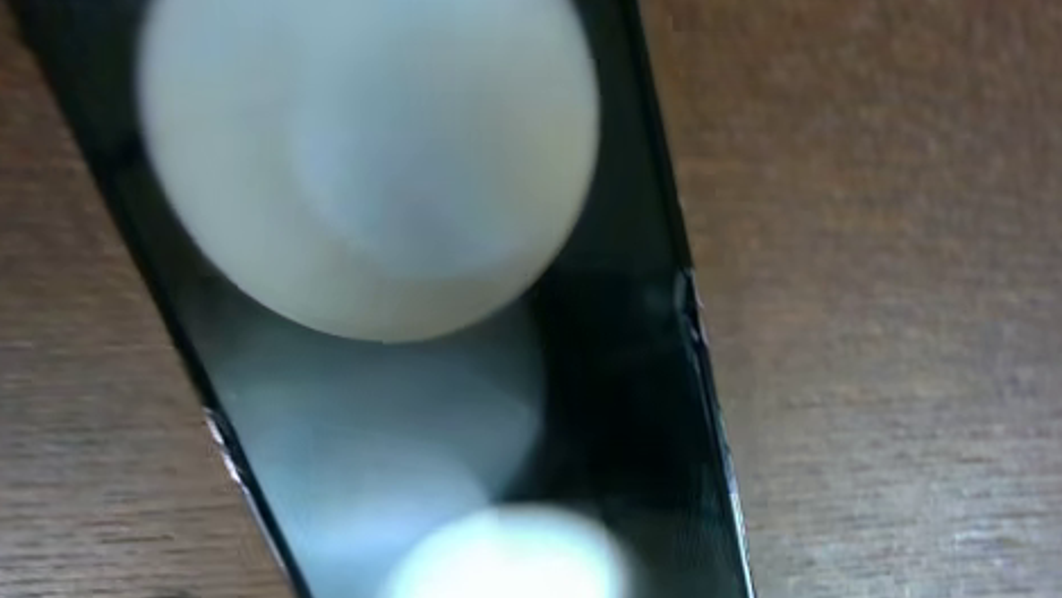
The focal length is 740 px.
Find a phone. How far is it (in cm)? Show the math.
Position in the image: (485, 472)
Opposite edges: (205, 405), (698, 303)
Size in the image = sqrt((698 - 205)^2 + (405 - 303)^2) = 503 px
Real size ≈ 7.3 cm
Distance from the camera = focal length * real size / size in the image = 740 * 7.3 / 503 = 10.7 cm
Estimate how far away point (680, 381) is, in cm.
10.9
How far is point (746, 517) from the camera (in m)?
0.13
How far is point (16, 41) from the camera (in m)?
0.09
